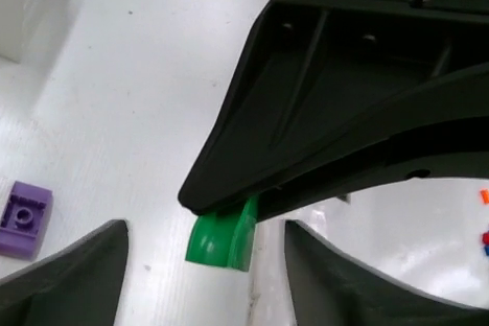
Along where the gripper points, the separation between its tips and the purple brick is 10.9 centimeters.
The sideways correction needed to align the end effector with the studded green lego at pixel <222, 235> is 0.7 centimeters to the right.
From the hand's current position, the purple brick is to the left.
